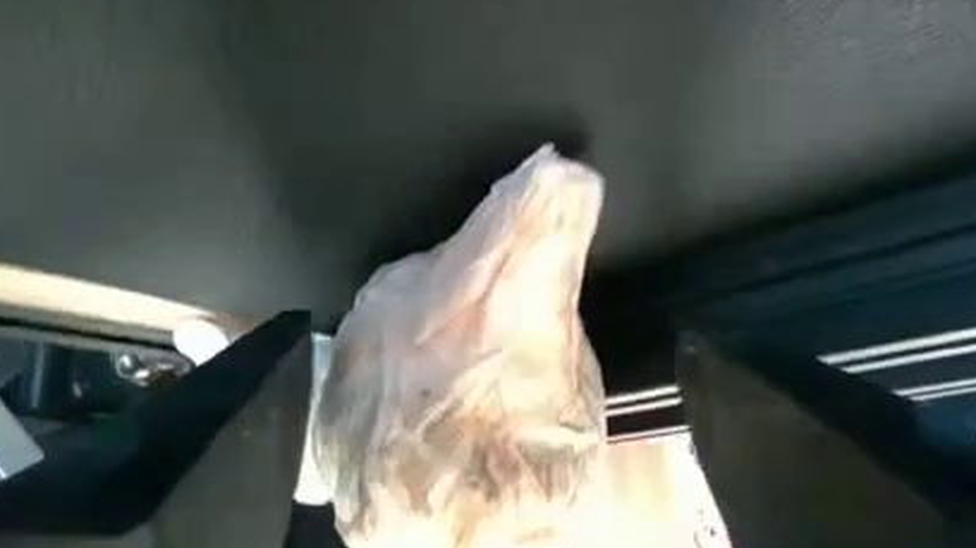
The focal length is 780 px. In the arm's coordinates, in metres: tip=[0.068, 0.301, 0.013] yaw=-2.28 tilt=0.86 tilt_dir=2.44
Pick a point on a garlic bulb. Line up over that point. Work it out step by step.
Garlic bulb: pixel (470, 381)
Spot straight below the gripper: (517, 355)
Error right in the picture ≈ -0.007 m
Error up in the picture ≈ -0.002 m
Picture right, in the arm's axes = (cos(yaw), sin(yaw)) = (cos(-2.28), sin(-2.28)) = (-0.651, -0.759)
Picture up, in the arm's axes = (-sin(yaw), cos(yaw)) = (0.759, -0.651)
Move = error right × picture right + error up × picture up = -0.007 × (-0.651, -0.759) + (-0.002) × (0.759, -0.651) = (0.003, 0.007) m
Target = tip + move = (0.068, 0.301) + (0.003, 0.007) = (0.071, 0.308) m
Distance to move = √(0.003² + 0.007²) = 0.008 m
Lined up before moving (within 0.02 m)? 0.008 < 0.02, so yes
